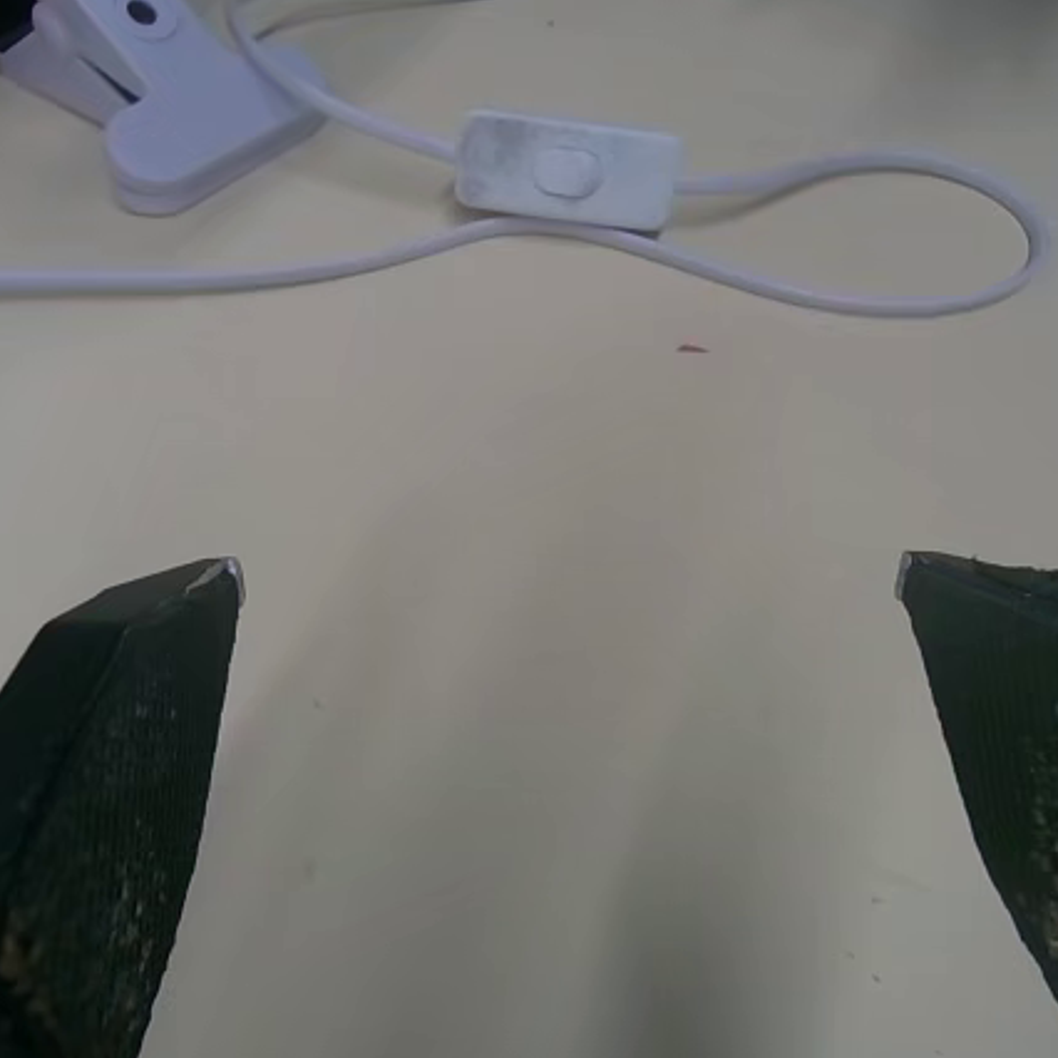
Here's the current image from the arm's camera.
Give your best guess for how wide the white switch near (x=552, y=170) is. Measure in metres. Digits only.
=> 0.024
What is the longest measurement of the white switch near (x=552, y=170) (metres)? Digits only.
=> 0.055
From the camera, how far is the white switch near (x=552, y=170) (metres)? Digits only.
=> 0.247
